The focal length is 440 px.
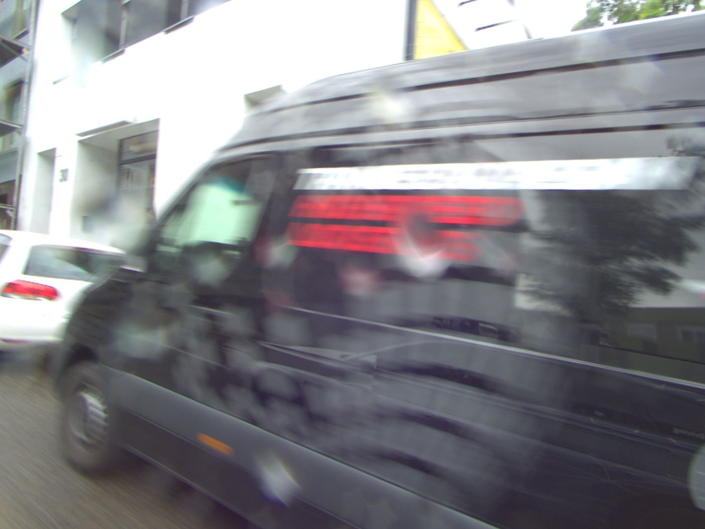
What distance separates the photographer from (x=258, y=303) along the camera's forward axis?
2.25 m

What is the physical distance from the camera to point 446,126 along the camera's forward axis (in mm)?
1859

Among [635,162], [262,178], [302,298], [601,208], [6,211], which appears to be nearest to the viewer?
[635,162]

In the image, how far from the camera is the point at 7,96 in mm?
13737

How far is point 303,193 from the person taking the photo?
2.19 m

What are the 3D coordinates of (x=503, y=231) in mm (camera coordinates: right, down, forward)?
(558, -119, 1615)

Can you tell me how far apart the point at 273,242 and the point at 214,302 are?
502mm

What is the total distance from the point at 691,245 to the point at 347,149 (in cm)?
143

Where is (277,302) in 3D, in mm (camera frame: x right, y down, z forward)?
(-355, 174, 2132)

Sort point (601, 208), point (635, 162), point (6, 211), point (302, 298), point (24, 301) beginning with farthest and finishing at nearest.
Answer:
point (6, 211) > point (24, 301) > point (302, 298) > point (601, 208) > point (635, 162)

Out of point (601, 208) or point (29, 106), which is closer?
point (601, 208)

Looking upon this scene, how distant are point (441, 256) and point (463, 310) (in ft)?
0.66

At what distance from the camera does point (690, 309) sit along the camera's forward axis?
1.23 metres

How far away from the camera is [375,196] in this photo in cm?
198

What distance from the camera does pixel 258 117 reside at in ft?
8.10

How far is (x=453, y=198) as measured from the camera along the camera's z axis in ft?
5.79

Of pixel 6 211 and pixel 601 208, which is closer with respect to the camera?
pixel 601 208

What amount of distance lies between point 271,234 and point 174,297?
2.56 feet

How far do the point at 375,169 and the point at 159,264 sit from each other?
64.6 inches

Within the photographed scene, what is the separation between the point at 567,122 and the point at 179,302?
2085 millimetres

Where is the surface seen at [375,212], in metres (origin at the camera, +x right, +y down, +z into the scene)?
(0.10, -0.22, 1.91)

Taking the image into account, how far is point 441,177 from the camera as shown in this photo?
169 cm
